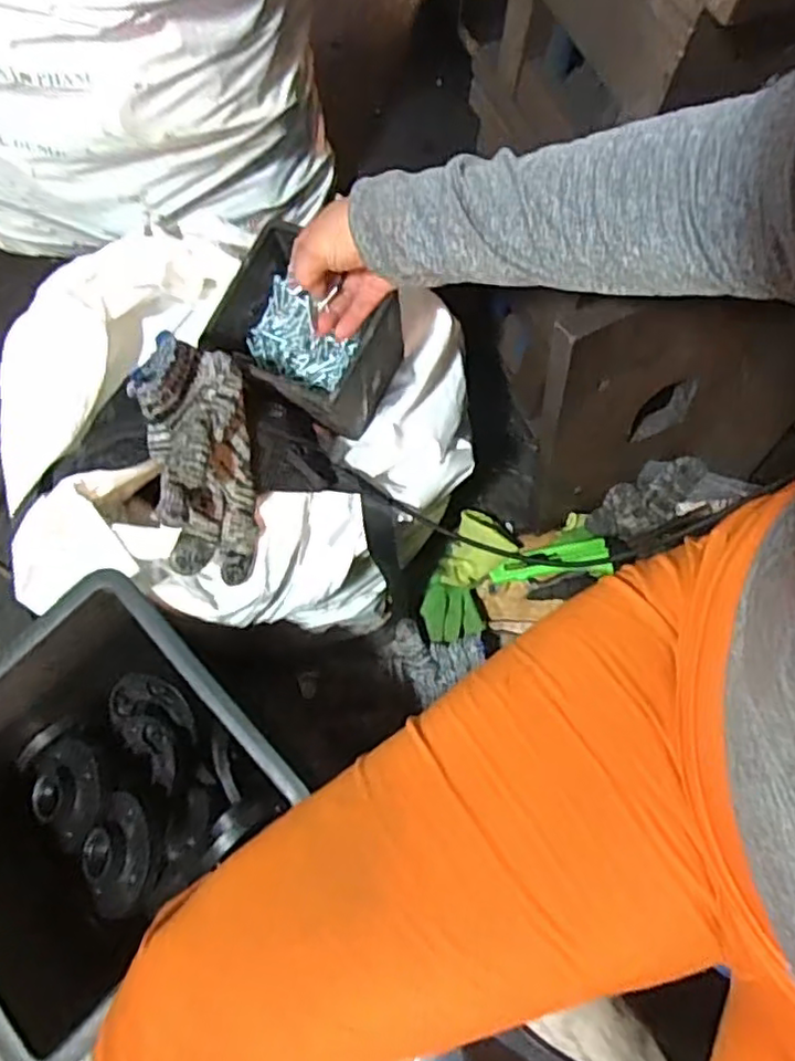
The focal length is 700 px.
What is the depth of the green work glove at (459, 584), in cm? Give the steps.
Opposite edges: (490, 517), (435, 644)
True span ≈ 15.1 cm
Span in the image = √((490 - 435)² + (644 - 517)²) = 138 px
Depth = focal length × true span / span in the image = 700 × 15.1 / 138 = 76.6 cm
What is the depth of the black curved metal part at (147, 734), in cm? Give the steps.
Opposite edges: (112, 687), (187, 781)
True span ≈ 11.4 cm
Span in the image = √((187 - 112)² + (781 - 687)²) = 120 px
Depth = focal length × true span / span in the image = 700 × 11.4 / 120 = 66.5 cm
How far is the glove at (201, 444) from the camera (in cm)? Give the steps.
Opposite edges: (167, 333), (196, 573)
True span ≈ 18.5 cm
Span in the image = √((196 - 167)² + (573 - 333)²) = 242 px
Depth = focal length × true span / span in the image = 700 × 18.5 / 242 = 53.5 cm
